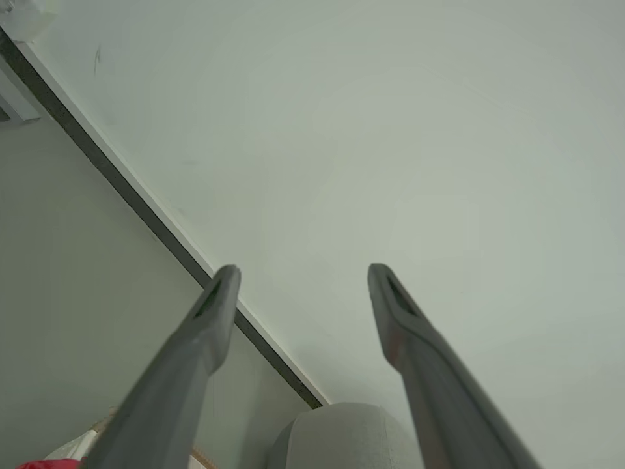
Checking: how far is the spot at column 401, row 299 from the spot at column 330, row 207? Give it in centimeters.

roughly 63.9 cm

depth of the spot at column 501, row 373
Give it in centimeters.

roughly 91.7 cm

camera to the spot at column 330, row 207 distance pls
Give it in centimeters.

roughly 72.2 cm

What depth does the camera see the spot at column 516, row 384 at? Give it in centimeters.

roughly 93.1 cm

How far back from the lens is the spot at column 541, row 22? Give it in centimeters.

roughly 55.2 cm

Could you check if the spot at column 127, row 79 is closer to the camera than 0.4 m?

no

